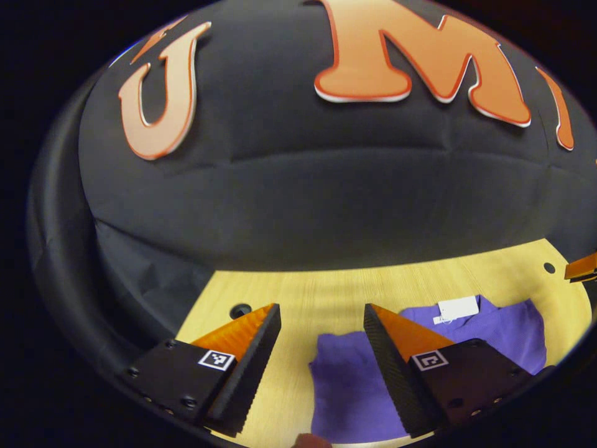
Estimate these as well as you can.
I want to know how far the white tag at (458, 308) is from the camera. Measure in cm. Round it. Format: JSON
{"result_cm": 26}
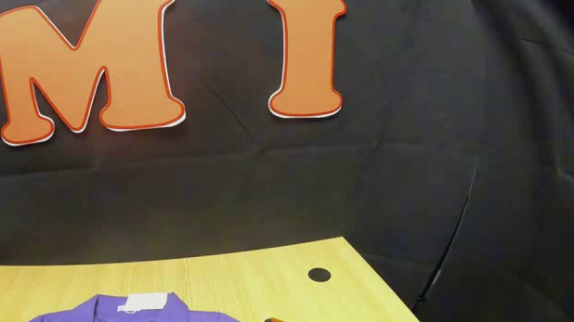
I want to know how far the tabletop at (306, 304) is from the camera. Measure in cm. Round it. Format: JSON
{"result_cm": 54}
